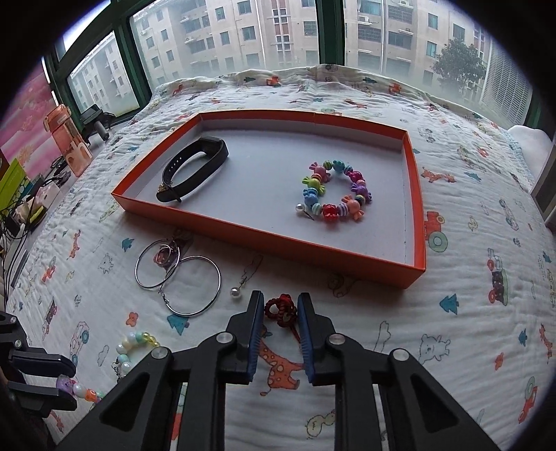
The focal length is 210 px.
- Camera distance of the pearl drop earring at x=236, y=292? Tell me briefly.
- I'd say 0.135 metres.
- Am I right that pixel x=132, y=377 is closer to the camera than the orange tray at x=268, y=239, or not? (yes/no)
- yes
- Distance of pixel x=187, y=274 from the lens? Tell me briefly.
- I'd say 0.151 metres.
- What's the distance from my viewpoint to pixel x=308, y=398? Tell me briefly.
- Around 0.096 metres.
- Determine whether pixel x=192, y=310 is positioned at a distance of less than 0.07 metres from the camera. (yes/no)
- no
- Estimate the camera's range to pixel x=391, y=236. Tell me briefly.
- Its depth is about 0.151 metres.
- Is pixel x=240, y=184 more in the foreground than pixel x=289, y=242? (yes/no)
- no
